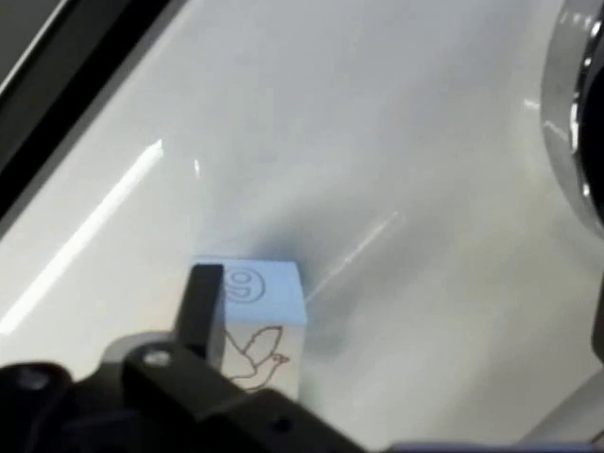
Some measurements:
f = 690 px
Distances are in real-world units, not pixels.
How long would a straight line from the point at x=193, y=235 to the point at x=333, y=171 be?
It comes to 43 millimeters.

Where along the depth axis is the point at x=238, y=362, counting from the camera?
Looks like 178 millimeters.

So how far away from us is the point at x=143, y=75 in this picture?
170 millimeters.

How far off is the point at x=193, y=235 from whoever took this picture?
Approximately 192 millimeters.

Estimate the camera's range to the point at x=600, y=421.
The camera is 243 millimeters from the point at x=600, y=421.

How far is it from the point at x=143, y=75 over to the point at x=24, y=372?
approx 88 millimeters

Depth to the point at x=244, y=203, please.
It's roughly 189 millimeters from the lens.

